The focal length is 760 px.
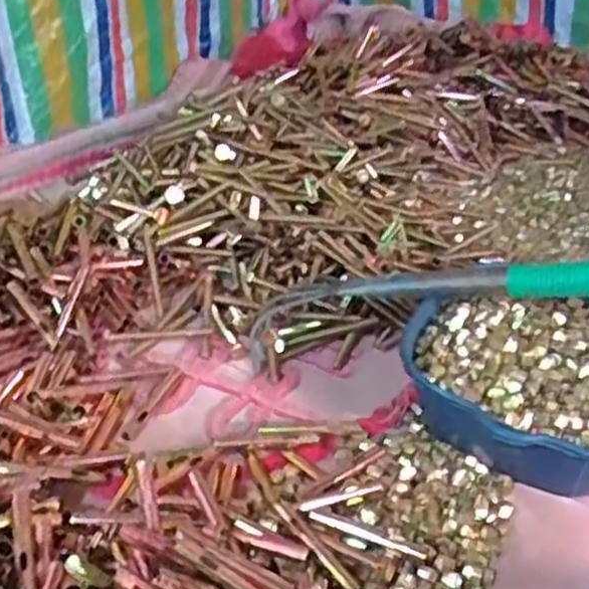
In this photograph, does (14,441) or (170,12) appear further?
(170,12)

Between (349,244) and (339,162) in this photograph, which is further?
(339,162)

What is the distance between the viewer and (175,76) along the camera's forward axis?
137.2 centimetres

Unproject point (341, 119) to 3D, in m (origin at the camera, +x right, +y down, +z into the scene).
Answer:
(0.067, -0.245, 1.092)

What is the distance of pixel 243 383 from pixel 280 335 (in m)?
0.06

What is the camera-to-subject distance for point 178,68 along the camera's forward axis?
54.13 inches

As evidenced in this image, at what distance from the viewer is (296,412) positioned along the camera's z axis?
0.66 m

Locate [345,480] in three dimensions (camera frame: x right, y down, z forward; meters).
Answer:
(0.039, 0.142, 0.568)

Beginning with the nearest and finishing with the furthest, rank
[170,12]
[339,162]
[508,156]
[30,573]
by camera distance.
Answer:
[30,573] → [339,162] → [508,156] → [170,12]

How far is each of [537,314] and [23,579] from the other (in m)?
0.44

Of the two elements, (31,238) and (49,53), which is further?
(49,53)

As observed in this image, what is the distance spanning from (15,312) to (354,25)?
0.96m

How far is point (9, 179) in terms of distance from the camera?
3.318 feet

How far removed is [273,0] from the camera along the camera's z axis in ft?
4.82

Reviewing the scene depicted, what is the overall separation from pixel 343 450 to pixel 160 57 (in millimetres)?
932

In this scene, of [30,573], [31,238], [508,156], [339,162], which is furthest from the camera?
[508,156]

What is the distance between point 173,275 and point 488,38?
750mm

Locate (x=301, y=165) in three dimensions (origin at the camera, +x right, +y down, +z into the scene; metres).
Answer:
(0.009, -0.148, 0.898)

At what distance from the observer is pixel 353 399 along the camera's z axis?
675 mm

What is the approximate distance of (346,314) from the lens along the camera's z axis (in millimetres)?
750

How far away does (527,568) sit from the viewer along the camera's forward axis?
0.52 metres

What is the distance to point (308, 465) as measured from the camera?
1.969 ft

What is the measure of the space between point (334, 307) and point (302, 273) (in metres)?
0.07
